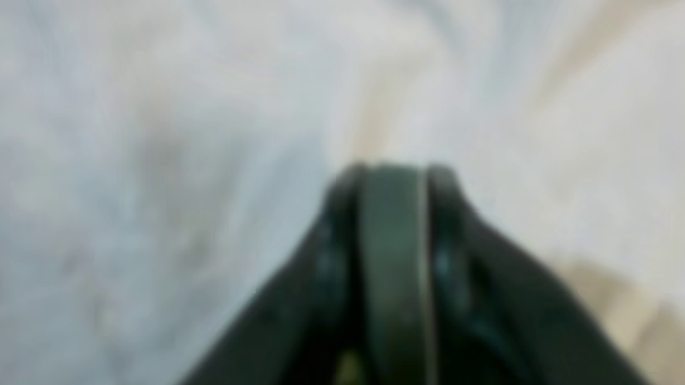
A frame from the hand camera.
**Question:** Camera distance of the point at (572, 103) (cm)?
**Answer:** approximately 14.3 cm

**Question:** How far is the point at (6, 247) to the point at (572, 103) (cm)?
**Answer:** approximately 12.8 cm

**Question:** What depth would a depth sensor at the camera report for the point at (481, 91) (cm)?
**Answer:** approximately 14.5 cm

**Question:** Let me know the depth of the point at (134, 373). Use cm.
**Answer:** approximately 16.1 cm

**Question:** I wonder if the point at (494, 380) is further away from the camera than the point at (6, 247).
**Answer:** no

